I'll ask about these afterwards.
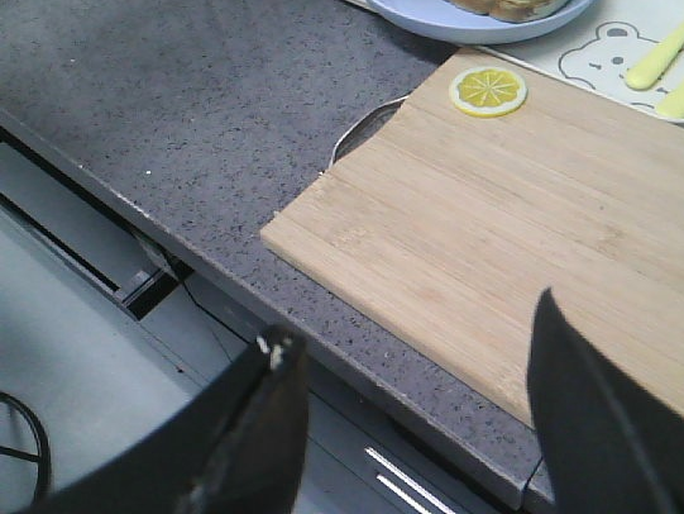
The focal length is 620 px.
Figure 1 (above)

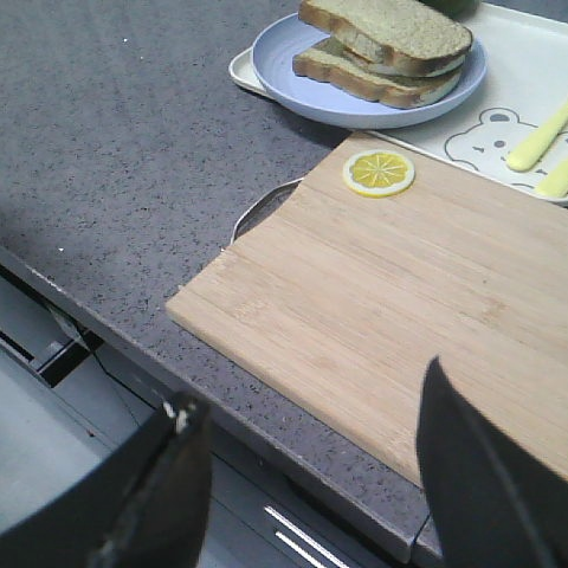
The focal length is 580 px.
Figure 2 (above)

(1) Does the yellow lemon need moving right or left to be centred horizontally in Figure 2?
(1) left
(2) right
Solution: 1
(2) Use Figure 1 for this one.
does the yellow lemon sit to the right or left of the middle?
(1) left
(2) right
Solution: 2
